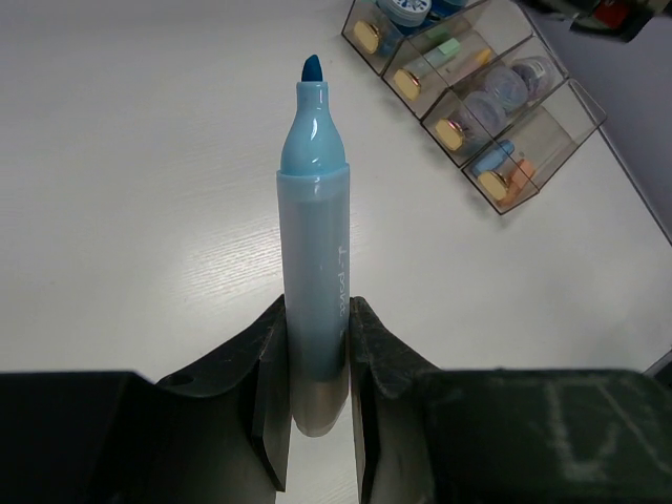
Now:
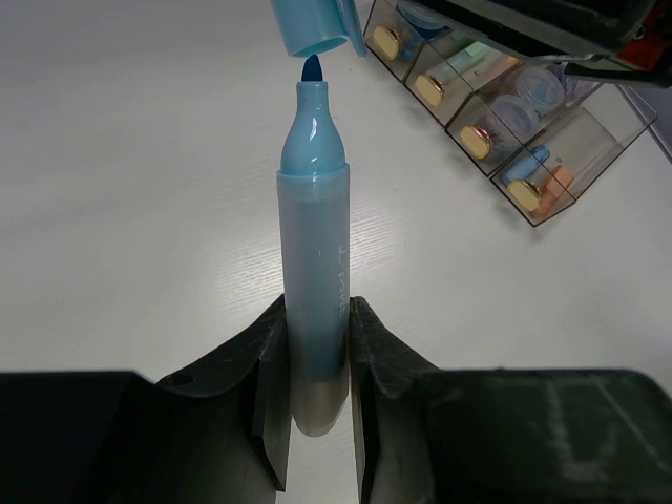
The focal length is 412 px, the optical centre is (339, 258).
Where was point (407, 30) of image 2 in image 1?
[387, 26]
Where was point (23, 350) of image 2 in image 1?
[12, 329]
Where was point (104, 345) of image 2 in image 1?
[96, 325]
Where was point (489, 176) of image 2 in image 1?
[461, 167]
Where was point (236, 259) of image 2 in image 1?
[225, 241]
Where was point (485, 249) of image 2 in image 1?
[457, 235]
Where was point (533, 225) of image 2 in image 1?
[500, 213]
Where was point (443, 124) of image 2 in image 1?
[419, 117]
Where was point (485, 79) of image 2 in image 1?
[457, 76]
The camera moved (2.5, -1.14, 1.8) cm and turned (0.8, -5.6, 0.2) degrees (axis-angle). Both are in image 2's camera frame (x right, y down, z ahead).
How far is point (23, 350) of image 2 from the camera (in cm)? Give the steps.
In image 1: (12, 329)
Lens distortion: small
Without the rotation = (12, 329) rotated by (-0.8, 5.6, -0.2) degrees = (73, 331)
Shift in x = 73 - 23 = 50 px
Pixels from centre = 73 - 339 = -266 px
Depth = (focal length * move right - pixels from centre * move ahead) / shift = (412 * 2.5 - (-266) * 1.8) / 50 = (1030 - (-478.8)) / 50 = 1508.8 / 50 = 30.2 cm
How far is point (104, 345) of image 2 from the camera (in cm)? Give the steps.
In image 1: (96, 325)
Lens distortion: small
Without the rotation = (96, 325) rotated by (-0.8, 5.6, -0.2) degrees = (147, 328)
Shift in x = 147 - 104 = 43 px
Pixels from centre = 147 - 339 = -192 px
Depth = (focal length * move right - pixels from centre * move ahead) / shift = (412 * 2.5 - (-192) * 1.8) / 43 = (1030 - (-345.6)) / 43 = 1375.6 / 43 = 32.0 cm
